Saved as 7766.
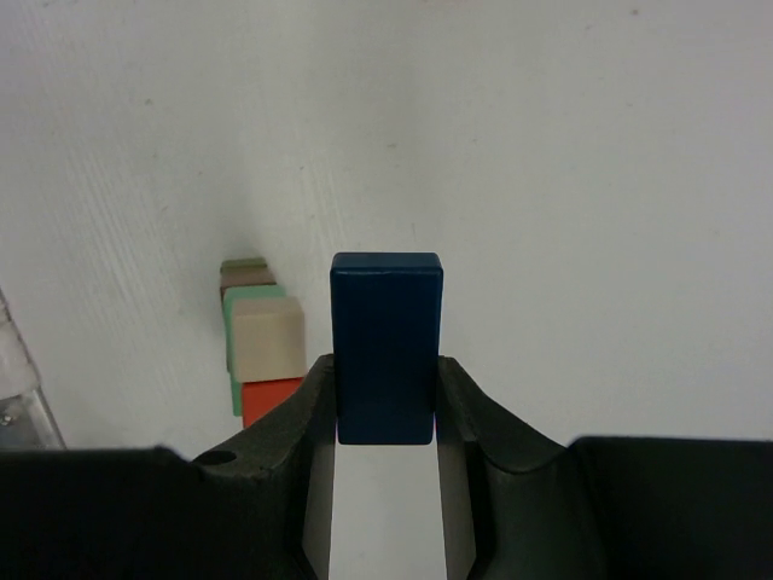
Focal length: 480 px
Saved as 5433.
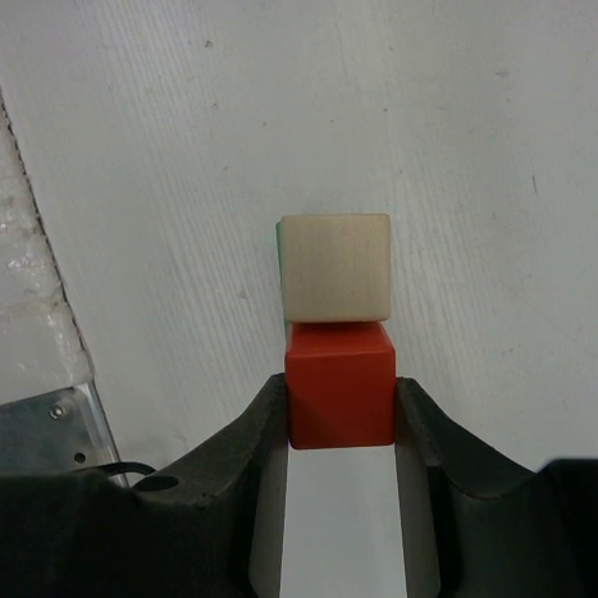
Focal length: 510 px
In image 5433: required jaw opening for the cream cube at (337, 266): 3.1 centimeters.
